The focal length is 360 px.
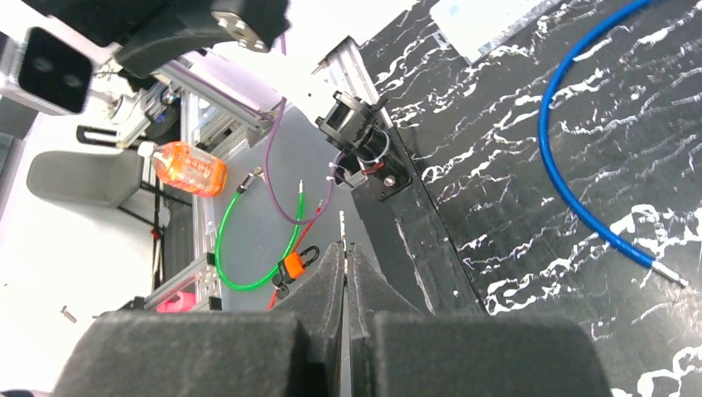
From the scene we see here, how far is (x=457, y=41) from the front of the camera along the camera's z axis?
59.5cm

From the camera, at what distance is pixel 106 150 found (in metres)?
2.431

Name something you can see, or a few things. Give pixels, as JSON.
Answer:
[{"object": "thin pale strip", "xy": [342, 227]}]

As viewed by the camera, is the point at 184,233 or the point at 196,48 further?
the point at 184,233

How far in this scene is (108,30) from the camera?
21.3 cm

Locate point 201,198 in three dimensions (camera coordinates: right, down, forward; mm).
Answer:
(-403, -11, 962)

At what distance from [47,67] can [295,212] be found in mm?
527

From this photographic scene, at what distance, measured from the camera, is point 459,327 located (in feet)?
0.108

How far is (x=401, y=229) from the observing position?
572 mm

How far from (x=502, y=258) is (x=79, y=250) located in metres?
2.463

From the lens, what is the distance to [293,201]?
73.9 cm

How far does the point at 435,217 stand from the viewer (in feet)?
1.794

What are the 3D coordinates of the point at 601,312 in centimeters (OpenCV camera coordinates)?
(27.3, 12.0, 38.9)

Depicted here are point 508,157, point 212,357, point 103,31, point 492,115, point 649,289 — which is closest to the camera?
point 212,357

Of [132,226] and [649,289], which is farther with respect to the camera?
[132,226]

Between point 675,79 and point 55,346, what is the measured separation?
1568 mm

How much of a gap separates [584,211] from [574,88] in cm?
17.9

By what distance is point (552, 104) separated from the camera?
1.624 ft
